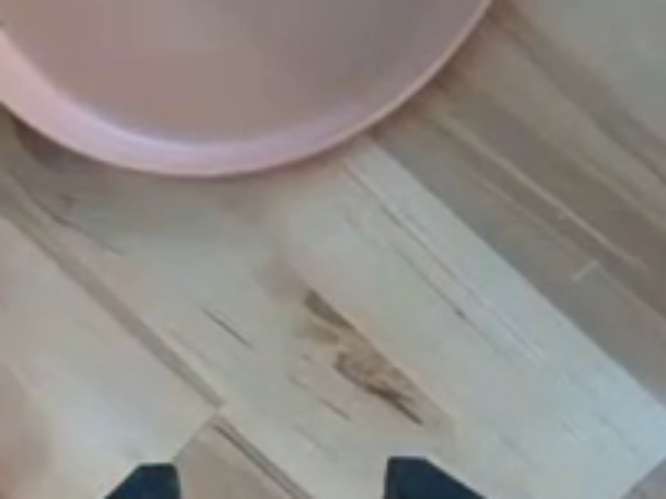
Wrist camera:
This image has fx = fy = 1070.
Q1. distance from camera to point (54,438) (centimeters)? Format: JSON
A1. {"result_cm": 33.6}

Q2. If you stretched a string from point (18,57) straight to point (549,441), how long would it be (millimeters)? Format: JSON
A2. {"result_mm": 200}

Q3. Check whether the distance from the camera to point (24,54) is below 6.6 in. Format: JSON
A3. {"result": false}

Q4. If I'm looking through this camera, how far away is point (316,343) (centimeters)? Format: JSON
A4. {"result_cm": 32.5}

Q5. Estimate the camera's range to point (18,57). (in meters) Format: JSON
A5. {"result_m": 0.331}

